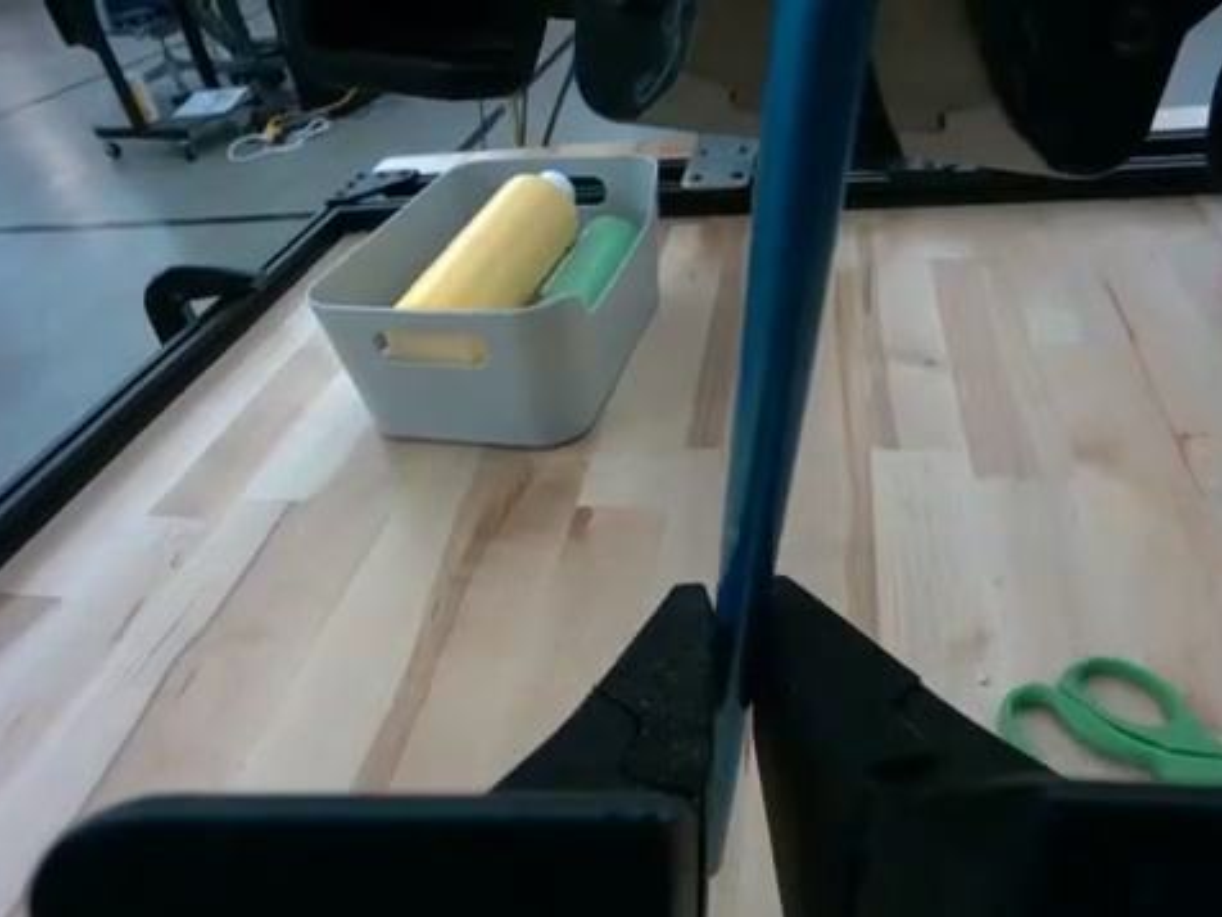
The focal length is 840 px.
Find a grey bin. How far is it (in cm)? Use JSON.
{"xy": [524, 399], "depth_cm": 39.3}
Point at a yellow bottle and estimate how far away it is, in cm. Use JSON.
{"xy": [491, 268], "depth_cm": 41.7}
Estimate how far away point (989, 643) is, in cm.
29.6
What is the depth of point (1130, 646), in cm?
28.7
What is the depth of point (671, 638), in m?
0.086
